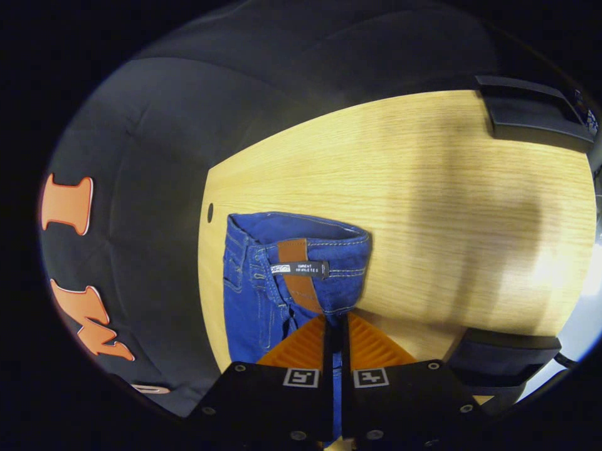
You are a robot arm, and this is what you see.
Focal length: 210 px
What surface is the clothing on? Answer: A light wooden tabletop
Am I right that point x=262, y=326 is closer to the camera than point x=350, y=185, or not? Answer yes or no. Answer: No
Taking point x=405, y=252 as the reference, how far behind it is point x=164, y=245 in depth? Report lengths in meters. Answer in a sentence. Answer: The additional distance from the camera to point x=164, y=245, beyond point x=405, y=252, is 0.395 metres.
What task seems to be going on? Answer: A gripper seems to be handling a pair of blue jeans, perhaps to fold them.
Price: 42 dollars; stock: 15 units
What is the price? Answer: The price is 42 dollars.
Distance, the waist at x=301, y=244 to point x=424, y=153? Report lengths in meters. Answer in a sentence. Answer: Taking depth into account, the waist at x=301, y=244 and point x=424, y=153 are 0.107 metres apart.
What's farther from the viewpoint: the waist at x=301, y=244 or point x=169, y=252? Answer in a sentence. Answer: Of the waist at x=301, y=244 and point x=169, y=252, the one with the larger depth is point x=169, y=252.
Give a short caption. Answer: Gripper over blue jeans on a table
